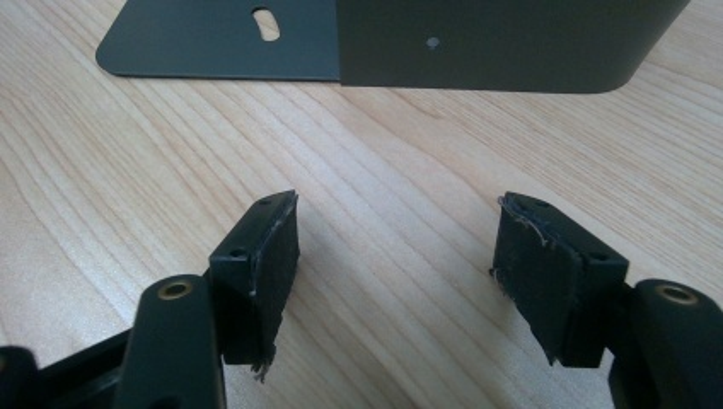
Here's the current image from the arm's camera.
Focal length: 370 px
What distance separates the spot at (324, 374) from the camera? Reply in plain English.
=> The spot at (324, 374) lies at roughly 93mm from the camera.
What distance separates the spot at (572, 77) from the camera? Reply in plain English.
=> The spot at (572, 77) lies at roughly 135mm from the camera.
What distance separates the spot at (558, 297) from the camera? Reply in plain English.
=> The spot at (558, 297) lies at roughly 66mm from the camera.
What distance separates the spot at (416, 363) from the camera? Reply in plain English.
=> The spot at (416, 363) lies at roughly 94mm from the camera.
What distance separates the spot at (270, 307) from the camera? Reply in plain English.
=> The spot at (270, 307) lies at roughly 72mm from the camera.
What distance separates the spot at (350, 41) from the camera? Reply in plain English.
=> The spot at (350, 41) lies at roughly 126mm from the camera.
